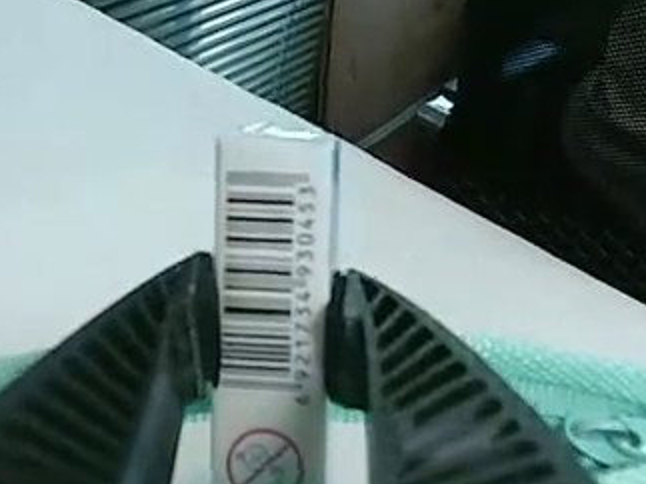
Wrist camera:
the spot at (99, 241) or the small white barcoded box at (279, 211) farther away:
The spot at (99, 241).
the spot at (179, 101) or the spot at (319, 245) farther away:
The spot at (179, 101).
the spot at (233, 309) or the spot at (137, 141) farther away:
The spot at (137, 141).
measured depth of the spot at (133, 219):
46.8 centimetres.
